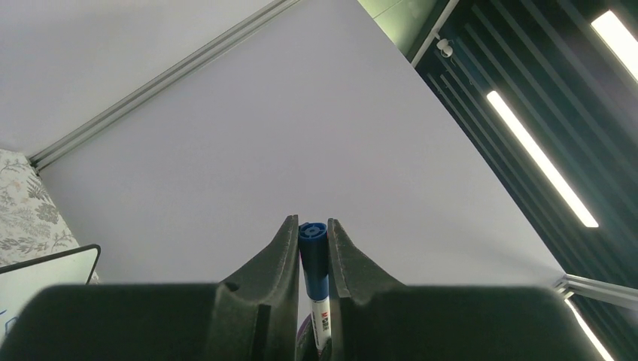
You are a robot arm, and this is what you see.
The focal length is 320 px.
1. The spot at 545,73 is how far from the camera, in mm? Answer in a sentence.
The camera sees the spot at 545,73 at a depth of 2032 millimetres.
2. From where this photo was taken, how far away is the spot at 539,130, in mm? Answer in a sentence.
The spot at 539,130 has a depth from the camera of 2287 millimetres.
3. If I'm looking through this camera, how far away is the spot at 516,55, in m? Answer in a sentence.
From the lens, the spot at 516,55 is about 2.082 metres away.
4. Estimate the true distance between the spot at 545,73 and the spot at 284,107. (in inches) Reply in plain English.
Straight-line distance, the spot at 545,73 to the spot at 284,107: 78.3 inches.
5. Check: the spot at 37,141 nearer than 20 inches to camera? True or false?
false
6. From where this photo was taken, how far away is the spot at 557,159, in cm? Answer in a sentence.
The spot at 557,159 has a depth from the camera of 228.4 centimetres.
